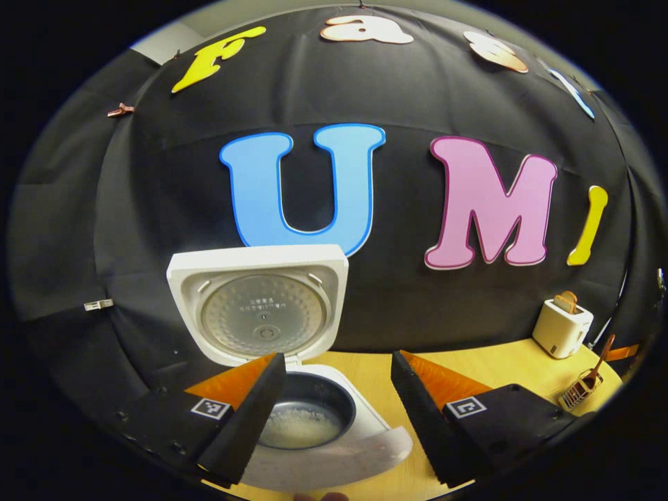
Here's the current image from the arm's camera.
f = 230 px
proximity winner the surface at (x=369, y=118) vs the surface at (x=498, y=368) ... the surface at (x=369, y=118)
proximity winner the surface at (x=419, y=199) vs the surface at (x=458, y=355) ... the surface at (x=419, y=199)
the surface at (x=424, y=113) depth (from camera) ... 33.2 centimetres
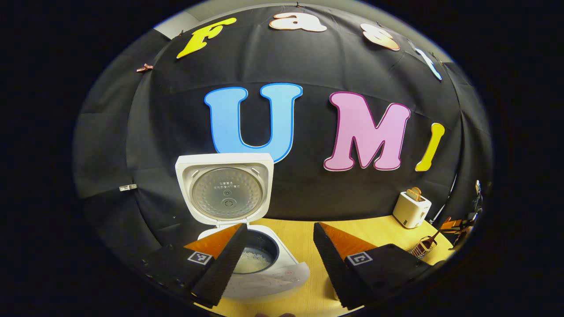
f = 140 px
proximity winner the white rice cooker at (x=282, y=255) vs the surface at (x=166, y=203) ... the white rice cooker at (x=282, y=255)
proximity winner the surface at (x=231, y=154) vs the surface at (x=391, y=156) ... the surface at (x=231, y=154)
the surface at (x=256, y=57) depth (from camera) ... 35.2 centimetres
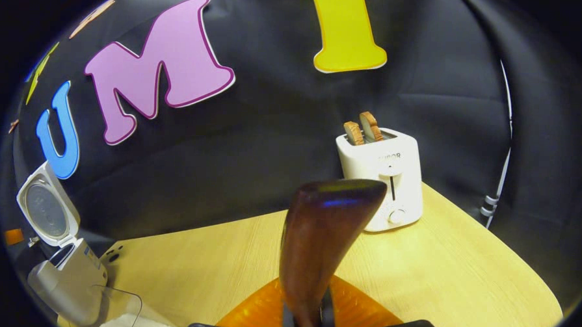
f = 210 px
proximity winner the wooden table at (x=456, y=273) vs the white toaster at (x=384, y=175) ... the wooden table
proximity winner the surface at (x=216, y=231) vs the surface at (x=364, y=168) ... the surface at (x=364, y=168)
the surface at (x=250, y=49) depth (from camera) ... 35.7 centimetres
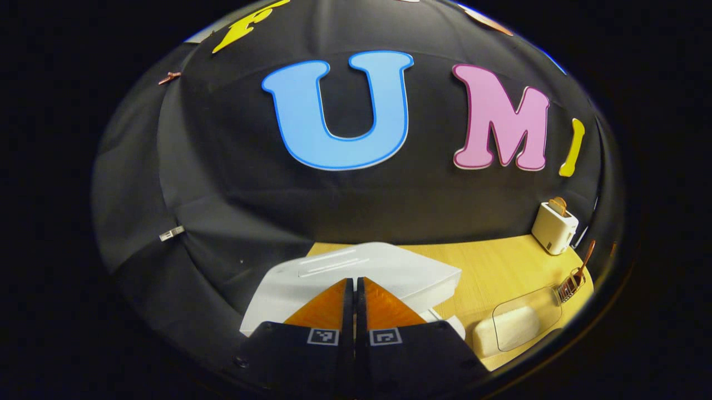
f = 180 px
proximity winner the surface at (x=427, y=252) vs the surface at (x=317, y=309) ... the surface at (x=317, y=309)
proximity winner the surface at (x=486, y=307) vs the surface at (x=366, y=309) ... the surface at (x=366, y=309)
the surface at (x=280, y=173) depth (from camera) ... 43.8 centimetres
